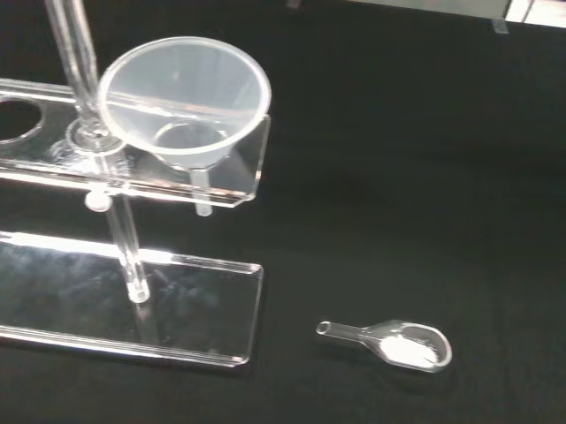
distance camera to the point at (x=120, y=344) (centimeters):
43.0
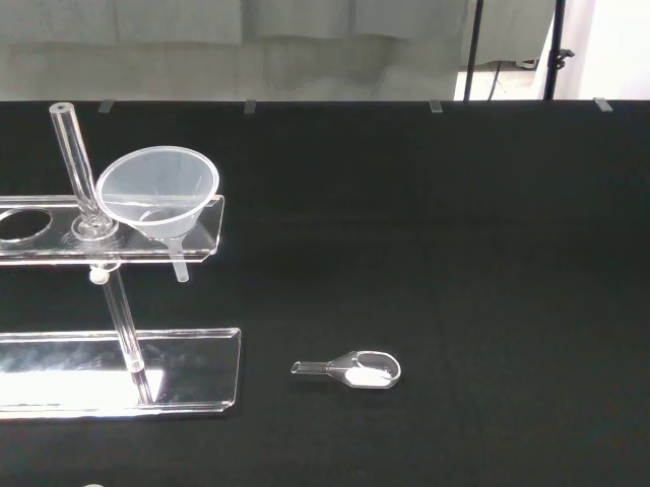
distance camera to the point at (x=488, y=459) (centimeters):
54.9
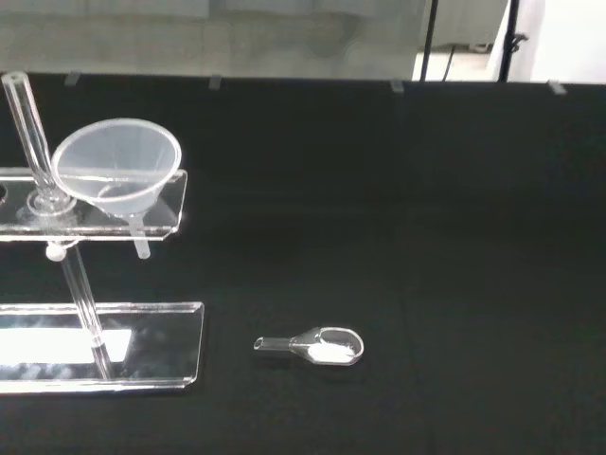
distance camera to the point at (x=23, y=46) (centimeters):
129.9
